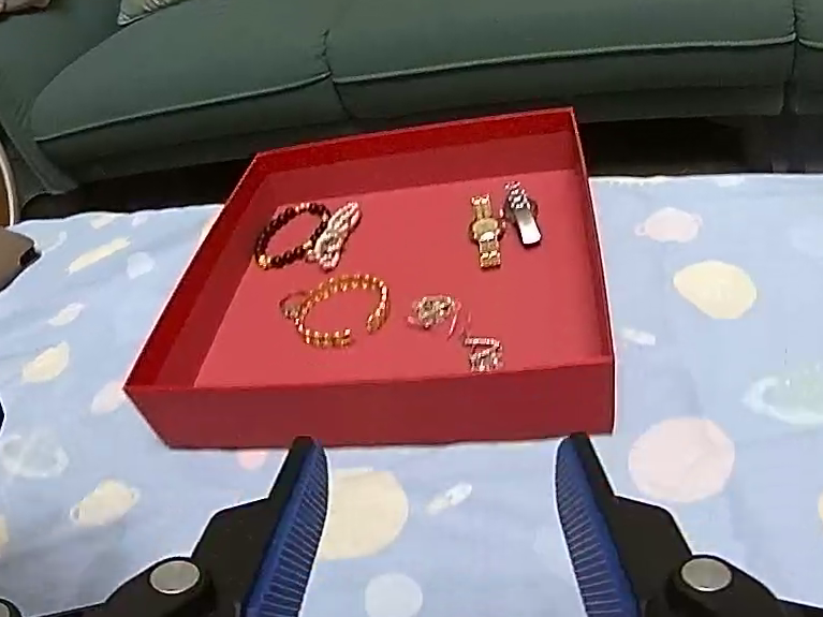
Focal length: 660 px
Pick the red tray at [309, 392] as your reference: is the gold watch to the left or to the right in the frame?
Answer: Right.
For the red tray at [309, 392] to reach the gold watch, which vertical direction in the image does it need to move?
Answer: Up.
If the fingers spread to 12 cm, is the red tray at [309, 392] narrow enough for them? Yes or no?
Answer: No.
